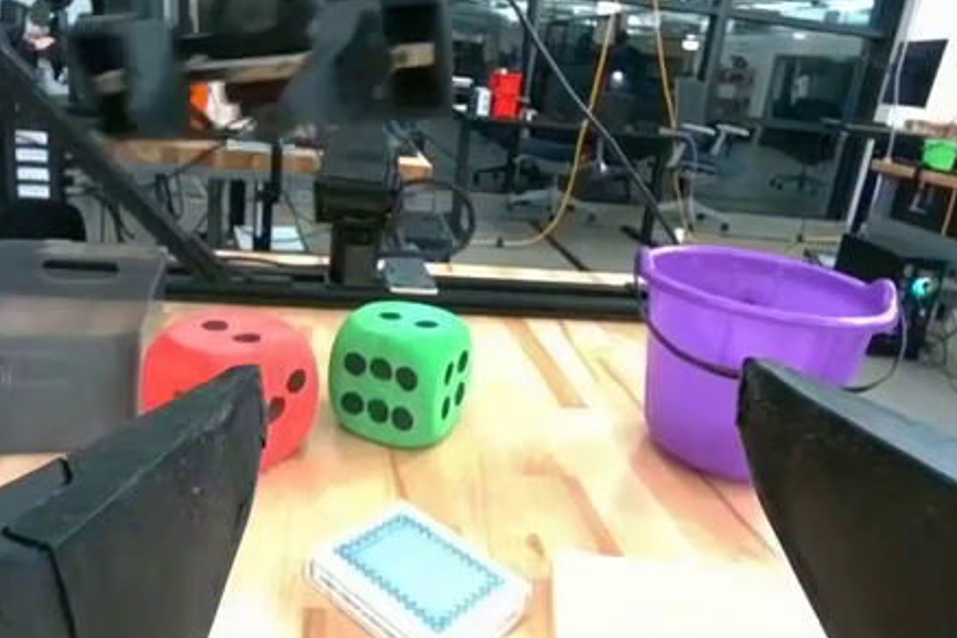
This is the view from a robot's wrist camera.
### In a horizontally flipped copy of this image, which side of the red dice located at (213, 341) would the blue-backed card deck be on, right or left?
Left.

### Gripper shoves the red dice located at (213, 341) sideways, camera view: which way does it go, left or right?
Left.

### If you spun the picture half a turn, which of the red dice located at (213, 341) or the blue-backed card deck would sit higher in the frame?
The blue-backed card deck.

